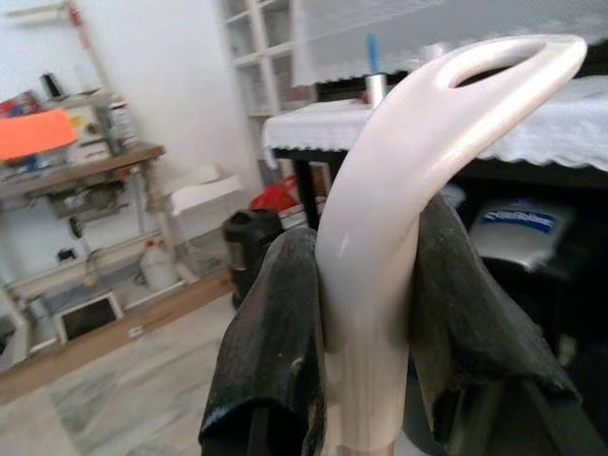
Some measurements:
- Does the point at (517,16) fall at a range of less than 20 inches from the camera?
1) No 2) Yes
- 1
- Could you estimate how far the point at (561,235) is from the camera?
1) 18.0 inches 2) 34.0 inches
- 2
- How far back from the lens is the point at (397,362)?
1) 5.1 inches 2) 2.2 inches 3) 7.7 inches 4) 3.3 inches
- 4
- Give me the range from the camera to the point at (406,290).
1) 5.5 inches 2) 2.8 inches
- 2
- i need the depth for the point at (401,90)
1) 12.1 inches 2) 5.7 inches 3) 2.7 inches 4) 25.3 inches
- 3
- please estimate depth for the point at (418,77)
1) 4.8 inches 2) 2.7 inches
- 2
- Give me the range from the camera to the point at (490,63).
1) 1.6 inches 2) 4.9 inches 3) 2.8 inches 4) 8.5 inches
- 3
